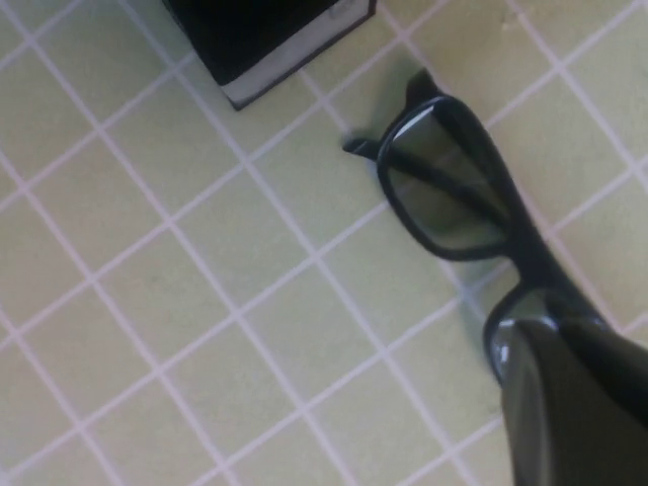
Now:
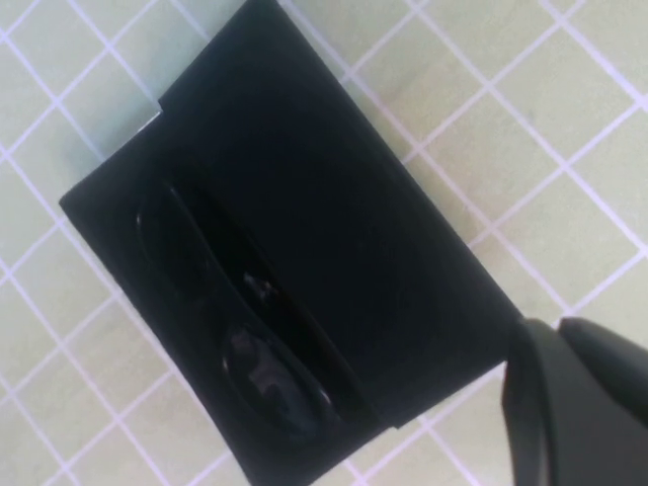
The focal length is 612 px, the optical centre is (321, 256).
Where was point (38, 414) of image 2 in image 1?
out of view
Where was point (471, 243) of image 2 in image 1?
out of view
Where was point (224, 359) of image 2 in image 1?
out of view
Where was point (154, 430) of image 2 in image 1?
[69, 51]
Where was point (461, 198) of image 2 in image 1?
out of view
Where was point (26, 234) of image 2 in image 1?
out of view
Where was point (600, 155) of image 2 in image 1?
out of view
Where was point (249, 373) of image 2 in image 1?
out of view
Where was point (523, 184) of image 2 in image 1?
out of view
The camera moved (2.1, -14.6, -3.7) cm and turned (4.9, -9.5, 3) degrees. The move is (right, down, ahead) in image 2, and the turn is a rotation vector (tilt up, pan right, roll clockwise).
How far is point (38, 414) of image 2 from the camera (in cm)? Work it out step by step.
Match in image 1: out of view, so can't triangulate
Depth ≈ 32.7 cm
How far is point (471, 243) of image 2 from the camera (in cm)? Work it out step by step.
Match in image 1: out of view, so can't triangulate
Depth ≈ 28.8 cm
